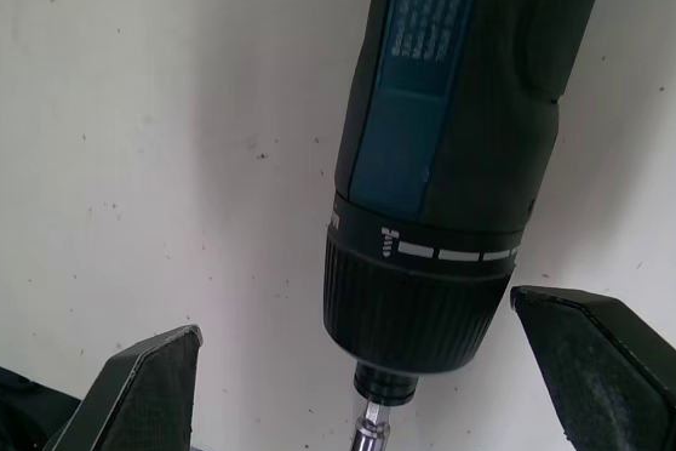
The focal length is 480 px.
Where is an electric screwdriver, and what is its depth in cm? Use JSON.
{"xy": [452, 178], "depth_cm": 8.1}
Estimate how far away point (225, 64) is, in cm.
12.6
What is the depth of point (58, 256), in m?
0.175
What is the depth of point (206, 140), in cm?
13.6
